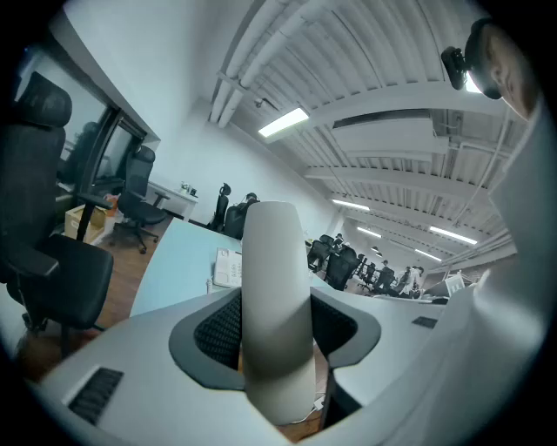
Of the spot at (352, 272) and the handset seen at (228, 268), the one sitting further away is the spot at (352, 272).
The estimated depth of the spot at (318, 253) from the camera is 9.3 feet.
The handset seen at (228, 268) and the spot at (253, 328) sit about 1.6 feet from each other.
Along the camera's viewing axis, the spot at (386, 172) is 7.7 feet out.
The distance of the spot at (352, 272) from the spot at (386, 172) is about 8.3 feet.
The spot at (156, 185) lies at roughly 4.4 feet from the camera.
